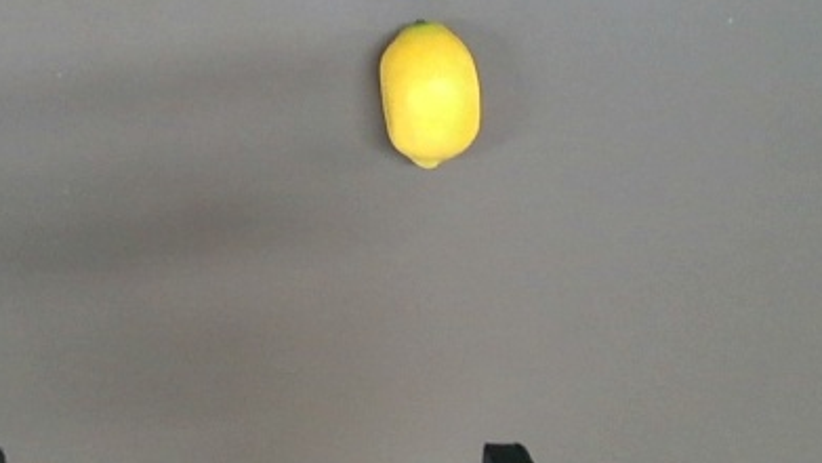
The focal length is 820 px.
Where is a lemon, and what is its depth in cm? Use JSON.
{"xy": [427, 68], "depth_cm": 49.3}
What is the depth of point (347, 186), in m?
0.564
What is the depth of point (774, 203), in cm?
54.7
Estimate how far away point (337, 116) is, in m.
0.552
